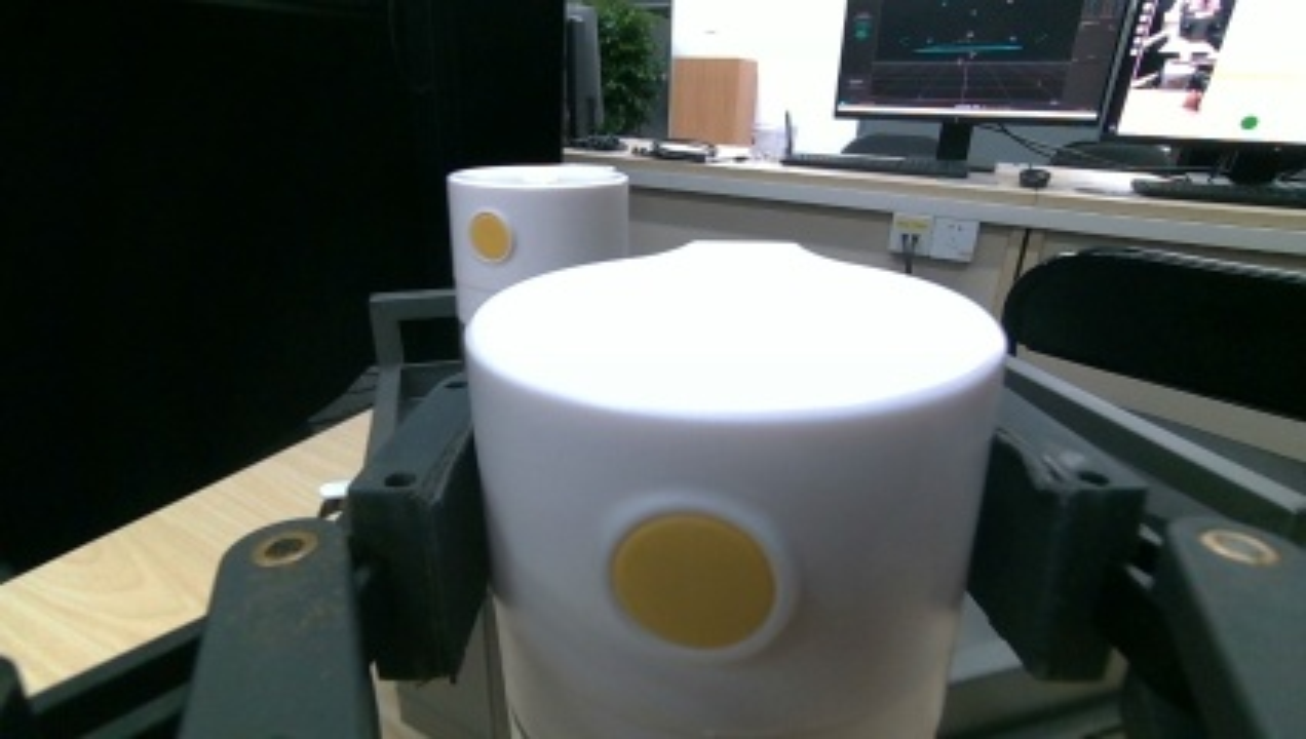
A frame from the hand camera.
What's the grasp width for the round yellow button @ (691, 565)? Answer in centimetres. 1.5 cm
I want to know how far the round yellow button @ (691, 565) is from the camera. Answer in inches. 2.4 in
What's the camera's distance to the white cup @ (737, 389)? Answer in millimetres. 59 mm
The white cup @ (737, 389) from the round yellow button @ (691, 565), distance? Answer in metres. 0.017 m
